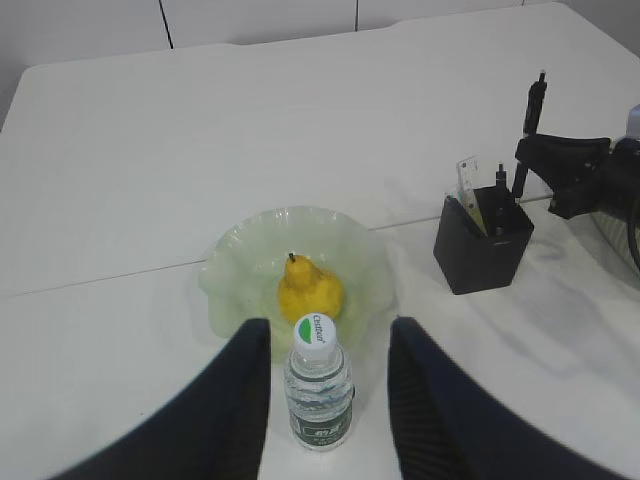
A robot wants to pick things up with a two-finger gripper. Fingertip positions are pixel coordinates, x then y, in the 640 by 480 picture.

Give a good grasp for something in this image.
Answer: [[268, 348], [364, 370]]

